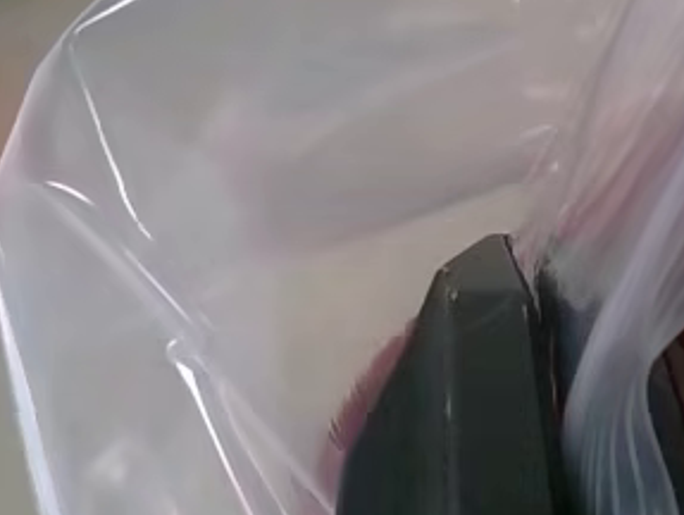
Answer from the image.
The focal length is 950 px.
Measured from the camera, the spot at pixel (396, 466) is 6.5 centimetres away.
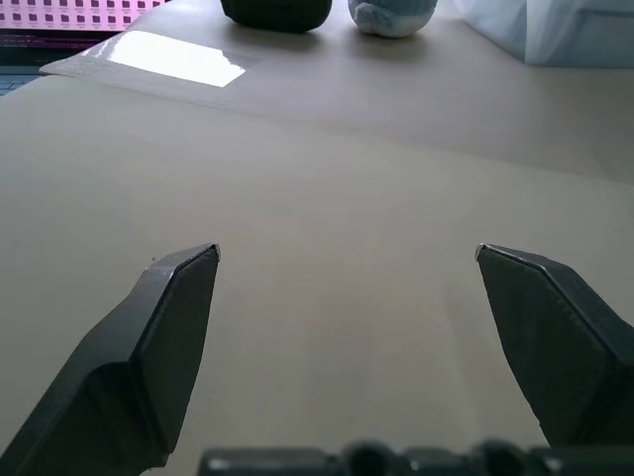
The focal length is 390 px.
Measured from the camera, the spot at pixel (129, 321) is 6.4 centimetres away.
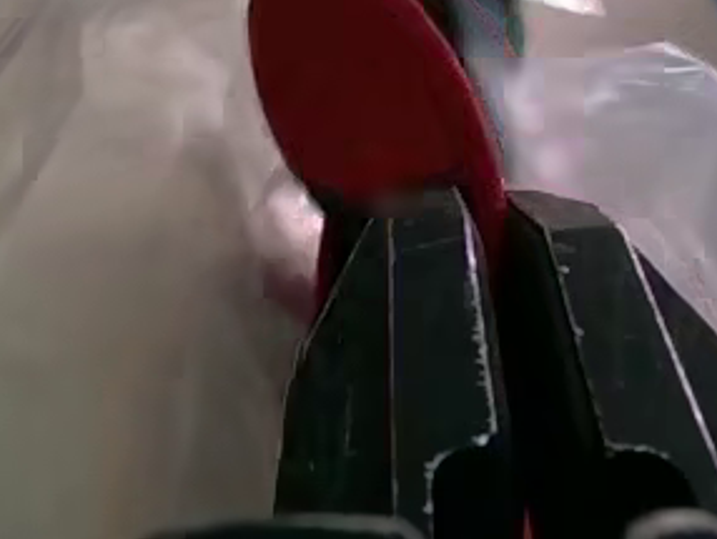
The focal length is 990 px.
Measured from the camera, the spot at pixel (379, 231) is 8.4 centimetres away.
